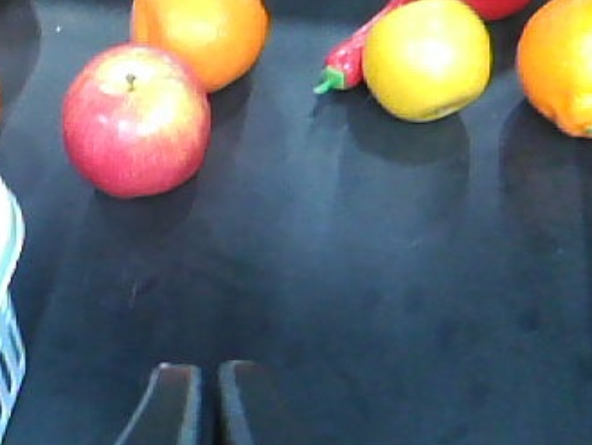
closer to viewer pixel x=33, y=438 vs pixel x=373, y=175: pixel x=33, y=438
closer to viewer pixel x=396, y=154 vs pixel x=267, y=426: pixel x=267, y=426
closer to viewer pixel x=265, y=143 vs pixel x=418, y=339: pixel x=418, y=339
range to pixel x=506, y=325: 21.6 inches
